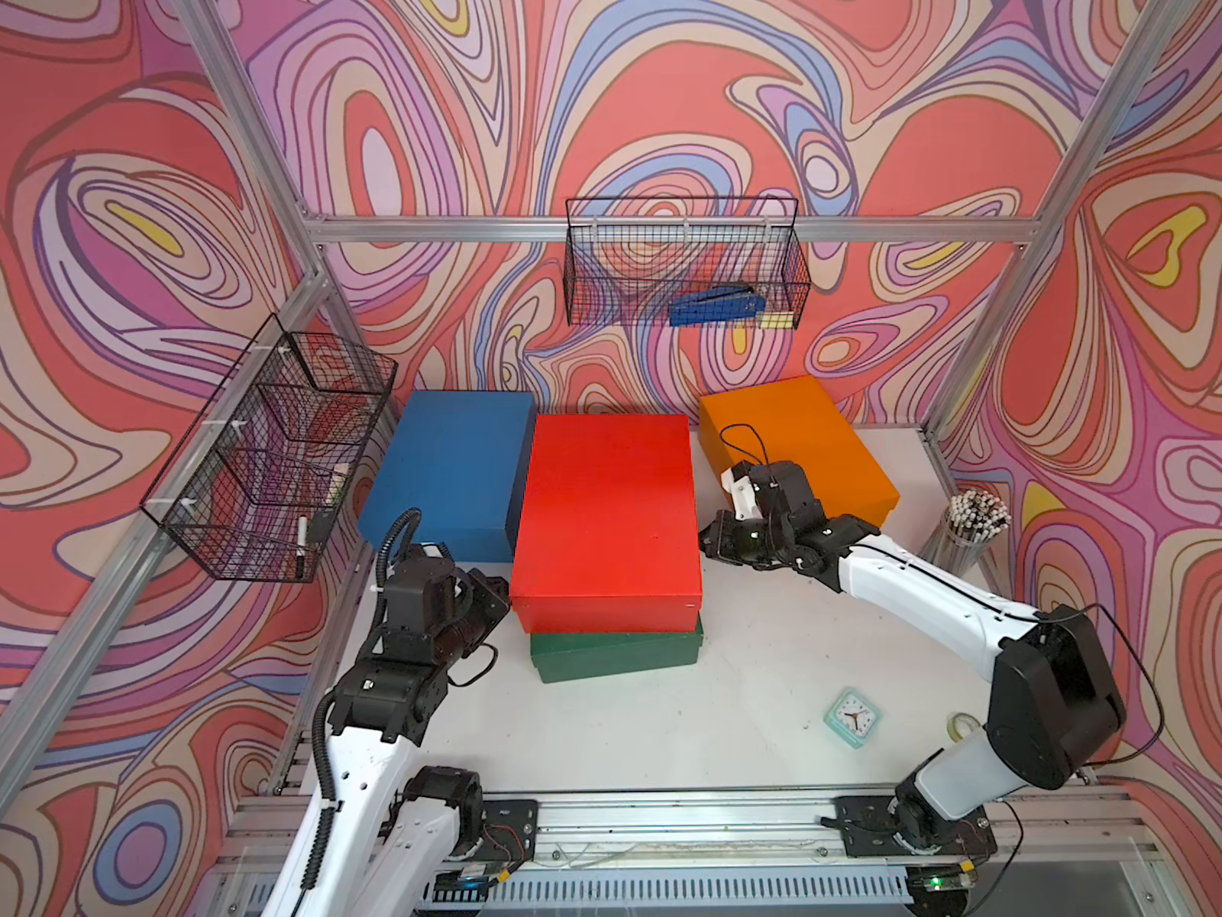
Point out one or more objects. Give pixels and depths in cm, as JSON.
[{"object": "yellow item in back basket", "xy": [769, 319], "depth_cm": 85.6}, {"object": "small teal alarm clock", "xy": [849, 716], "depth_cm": 82.5}, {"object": "blue stapler in basket", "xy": [742, 299], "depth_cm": 87.2}, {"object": "metal cup of pencils", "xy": [974, 517], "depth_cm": 85.5}, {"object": "aluminium horizontal back bar", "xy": [994, 231], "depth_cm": 91.7}]
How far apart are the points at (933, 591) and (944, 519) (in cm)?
43.8
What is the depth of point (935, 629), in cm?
52.3
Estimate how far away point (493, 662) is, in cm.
66.2
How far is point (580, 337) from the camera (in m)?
1.10
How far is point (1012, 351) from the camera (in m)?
1.03
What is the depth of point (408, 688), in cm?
49.9
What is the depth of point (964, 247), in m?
0.97
